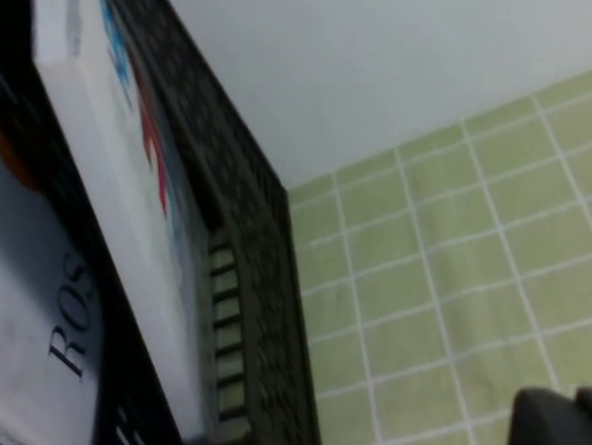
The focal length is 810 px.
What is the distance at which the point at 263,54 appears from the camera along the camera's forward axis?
0.49m

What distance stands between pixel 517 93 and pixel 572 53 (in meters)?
0.04

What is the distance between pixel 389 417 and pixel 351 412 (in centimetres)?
2.3

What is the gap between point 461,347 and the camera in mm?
442

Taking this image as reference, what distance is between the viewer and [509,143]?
51.7 cm

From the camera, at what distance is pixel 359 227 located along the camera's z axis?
0.52 meters

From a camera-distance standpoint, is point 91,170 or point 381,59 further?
point 381,59

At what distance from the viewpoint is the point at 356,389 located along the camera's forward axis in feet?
1.48

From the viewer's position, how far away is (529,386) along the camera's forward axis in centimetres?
41.4

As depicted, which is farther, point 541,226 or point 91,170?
point 541,226

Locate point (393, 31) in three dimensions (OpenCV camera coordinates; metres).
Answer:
(0.058, -0.114, 0.490)

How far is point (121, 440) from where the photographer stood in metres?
0.41

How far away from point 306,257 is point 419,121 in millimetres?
118

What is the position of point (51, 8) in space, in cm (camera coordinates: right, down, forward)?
(-8.0, -7.0, 26.1)

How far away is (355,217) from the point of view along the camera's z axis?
531 mm

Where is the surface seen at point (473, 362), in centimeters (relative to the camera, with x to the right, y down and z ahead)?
(9.2, 7.3, 43.4)

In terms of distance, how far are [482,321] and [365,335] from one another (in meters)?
0.07

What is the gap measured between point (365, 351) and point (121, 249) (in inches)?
8.16

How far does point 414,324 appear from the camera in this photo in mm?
463

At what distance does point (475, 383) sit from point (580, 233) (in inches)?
4.11

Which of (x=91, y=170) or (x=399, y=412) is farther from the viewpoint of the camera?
(x=399, y=412)
